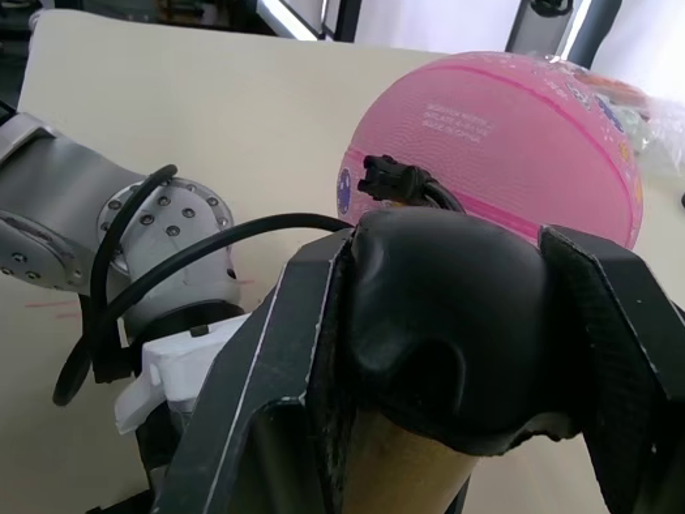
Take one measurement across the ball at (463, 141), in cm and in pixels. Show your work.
Real size ≈ 15.2 cm
Endpoints: (356, 130), (634, 160)
Size in pixels = sqrt((634 - 356)^2 + (160 - 130)^2) = 280 px
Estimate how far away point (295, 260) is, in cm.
7.7
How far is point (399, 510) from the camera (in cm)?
8.4
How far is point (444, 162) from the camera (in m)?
0.240
